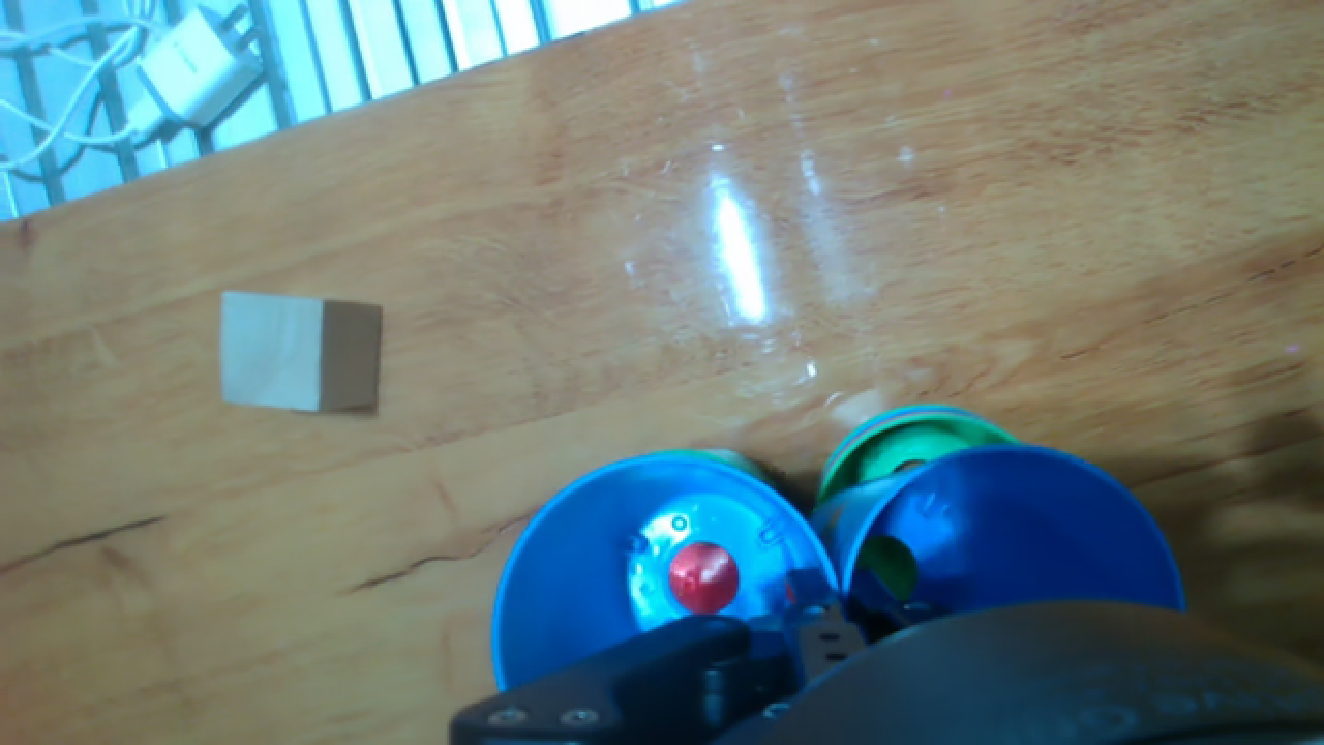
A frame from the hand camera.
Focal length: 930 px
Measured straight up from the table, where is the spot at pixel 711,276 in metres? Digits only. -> 0.000
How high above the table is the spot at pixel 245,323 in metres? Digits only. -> 0.053
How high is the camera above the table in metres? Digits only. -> 0.421
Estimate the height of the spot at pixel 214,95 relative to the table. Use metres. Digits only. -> 0.017
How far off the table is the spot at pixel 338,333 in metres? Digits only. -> 0.038
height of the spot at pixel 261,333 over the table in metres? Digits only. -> 0.053
